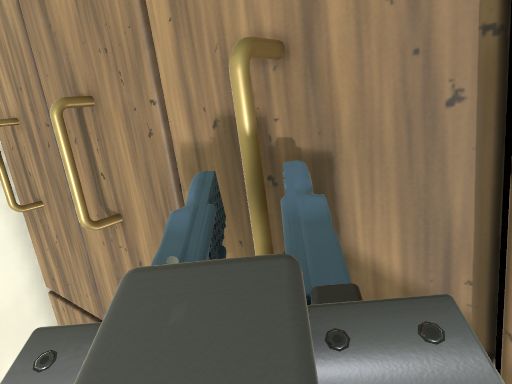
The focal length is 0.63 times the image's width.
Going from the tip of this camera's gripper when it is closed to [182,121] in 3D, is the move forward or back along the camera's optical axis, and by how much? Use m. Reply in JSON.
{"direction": "forward", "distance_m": 0.088}

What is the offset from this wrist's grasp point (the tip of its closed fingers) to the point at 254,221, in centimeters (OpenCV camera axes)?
(0.1, 1.6, 1.4)

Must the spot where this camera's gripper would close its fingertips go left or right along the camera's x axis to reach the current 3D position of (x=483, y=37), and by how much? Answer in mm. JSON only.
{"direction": "right", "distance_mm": 89}

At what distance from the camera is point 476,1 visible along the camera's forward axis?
0.125 metres

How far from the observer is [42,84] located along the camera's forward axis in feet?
1.238

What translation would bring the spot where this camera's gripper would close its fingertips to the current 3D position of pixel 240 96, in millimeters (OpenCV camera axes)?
(-6, -45, -2)

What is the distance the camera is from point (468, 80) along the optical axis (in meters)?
0.133

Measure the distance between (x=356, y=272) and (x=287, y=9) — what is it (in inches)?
5.84

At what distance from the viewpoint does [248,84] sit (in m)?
0.157

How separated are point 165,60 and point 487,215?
22.0 cm

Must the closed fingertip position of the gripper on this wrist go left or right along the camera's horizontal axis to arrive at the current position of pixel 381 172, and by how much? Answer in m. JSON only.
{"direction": "right", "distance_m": 0.064}

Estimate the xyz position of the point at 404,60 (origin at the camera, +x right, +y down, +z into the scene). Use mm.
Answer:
(66, -58, 145)

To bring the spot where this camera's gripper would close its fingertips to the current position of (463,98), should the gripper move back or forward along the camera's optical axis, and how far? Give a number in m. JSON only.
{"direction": "back", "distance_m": 0.023}

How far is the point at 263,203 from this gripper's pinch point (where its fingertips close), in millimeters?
14

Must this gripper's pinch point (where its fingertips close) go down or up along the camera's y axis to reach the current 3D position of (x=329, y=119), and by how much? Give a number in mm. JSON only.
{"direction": "up", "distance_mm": 38}

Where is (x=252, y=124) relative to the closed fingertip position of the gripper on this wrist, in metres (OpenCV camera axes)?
(0.000, -0.032, 0.002)

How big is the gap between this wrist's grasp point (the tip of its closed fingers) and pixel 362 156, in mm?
59

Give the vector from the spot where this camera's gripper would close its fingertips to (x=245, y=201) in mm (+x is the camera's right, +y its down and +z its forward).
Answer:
(-6, 7, 70)

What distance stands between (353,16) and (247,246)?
15.7 centimetres

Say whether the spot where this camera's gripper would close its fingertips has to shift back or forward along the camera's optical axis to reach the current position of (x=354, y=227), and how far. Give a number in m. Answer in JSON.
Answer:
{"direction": "forward", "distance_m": 0.023}
